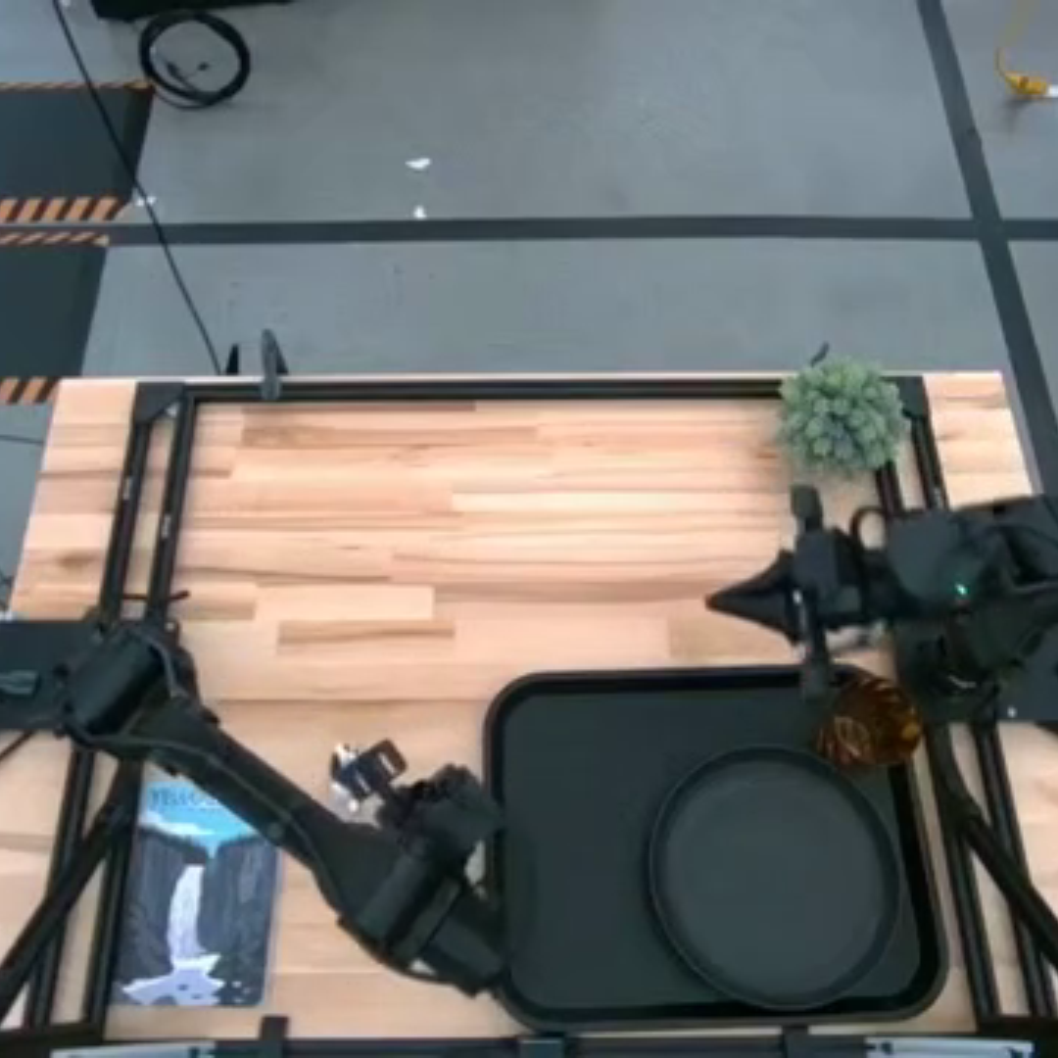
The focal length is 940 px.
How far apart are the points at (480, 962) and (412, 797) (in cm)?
17.4
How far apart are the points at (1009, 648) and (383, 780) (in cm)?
59.4
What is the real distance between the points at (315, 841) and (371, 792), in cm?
17.6
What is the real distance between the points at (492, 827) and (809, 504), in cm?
37.6
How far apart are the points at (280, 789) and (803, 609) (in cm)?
42.1
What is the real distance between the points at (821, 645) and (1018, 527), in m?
0.167
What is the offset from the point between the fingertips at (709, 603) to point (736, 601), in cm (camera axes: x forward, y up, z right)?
-1.8, 0.4, 1.8
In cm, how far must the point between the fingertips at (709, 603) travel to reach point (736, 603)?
2.6
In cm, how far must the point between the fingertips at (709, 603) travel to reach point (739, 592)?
2.9
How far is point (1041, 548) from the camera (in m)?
0.679
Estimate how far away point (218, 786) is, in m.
0.635
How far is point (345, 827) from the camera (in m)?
0.654
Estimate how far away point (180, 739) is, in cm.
63.2
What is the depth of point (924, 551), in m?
0.640
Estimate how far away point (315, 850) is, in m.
0.645
